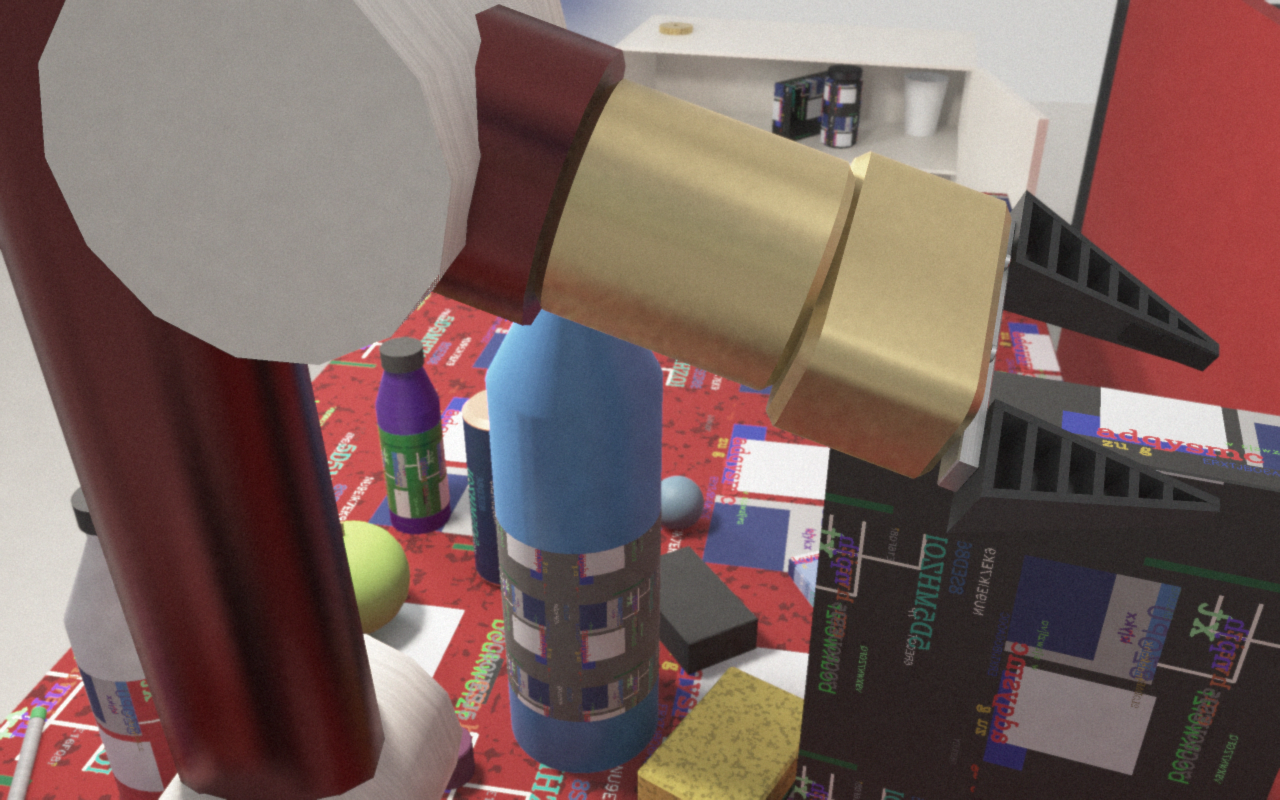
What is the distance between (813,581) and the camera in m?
0.760

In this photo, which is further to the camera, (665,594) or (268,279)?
(665,594)

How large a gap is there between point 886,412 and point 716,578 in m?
0.471

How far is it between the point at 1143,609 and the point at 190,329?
0.340 metres

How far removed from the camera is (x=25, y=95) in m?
0.293

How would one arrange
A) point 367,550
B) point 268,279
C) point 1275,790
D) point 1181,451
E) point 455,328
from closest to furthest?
point 268,279 → point 1181,451 → point 367,550 → point 1275,790 → point 455,328

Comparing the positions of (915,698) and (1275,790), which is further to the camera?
(1275,790)

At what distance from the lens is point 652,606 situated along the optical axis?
0.604 metres

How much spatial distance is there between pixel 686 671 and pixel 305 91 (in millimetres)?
517

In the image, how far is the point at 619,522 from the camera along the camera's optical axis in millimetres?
554

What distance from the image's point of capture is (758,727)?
62.4 cm

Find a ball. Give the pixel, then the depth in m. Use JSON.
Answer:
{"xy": [680, 503], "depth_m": 0.809}

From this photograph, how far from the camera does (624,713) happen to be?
620mm

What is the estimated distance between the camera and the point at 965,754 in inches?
18.70

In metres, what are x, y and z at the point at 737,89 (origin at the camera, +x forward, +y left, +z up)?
(2.067, -0.180, 0.574)

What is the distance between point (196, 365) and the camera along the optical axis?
0.340 meters

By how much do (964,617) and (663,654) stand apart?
307mm

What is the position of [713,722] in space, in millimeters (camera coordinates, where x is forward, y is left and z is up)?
(627, -41, -181)
